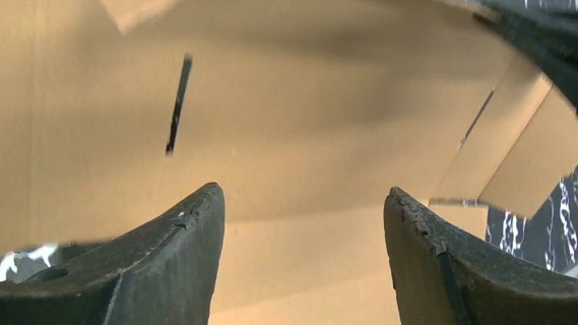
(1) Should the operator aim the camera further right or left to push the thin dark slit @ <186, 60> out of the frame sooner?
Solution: Right.
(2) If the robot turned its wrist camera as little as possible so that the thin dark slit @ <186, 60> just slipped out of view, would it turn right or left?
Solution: Right.
